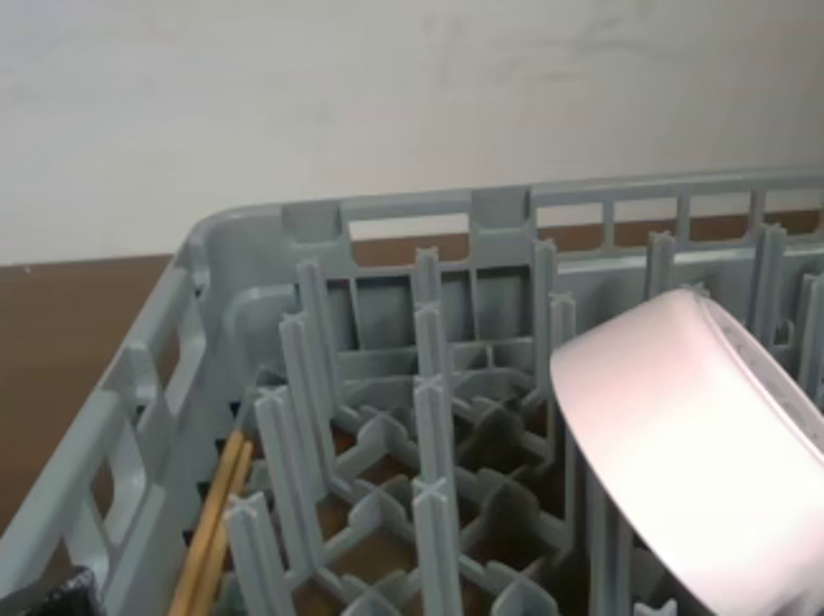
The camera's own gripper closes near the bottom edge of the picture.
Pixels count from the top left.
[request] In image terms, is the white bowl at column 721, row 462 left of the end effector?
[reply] No
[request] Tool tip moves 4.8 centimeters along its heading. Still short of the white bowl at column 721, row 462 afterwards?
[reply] Yes
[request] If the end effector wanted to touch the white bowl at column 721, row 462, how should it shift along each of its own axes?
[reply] Right: 6.1 centimeters; down: 5.7 centimeters; forward: 11.3 centimeters
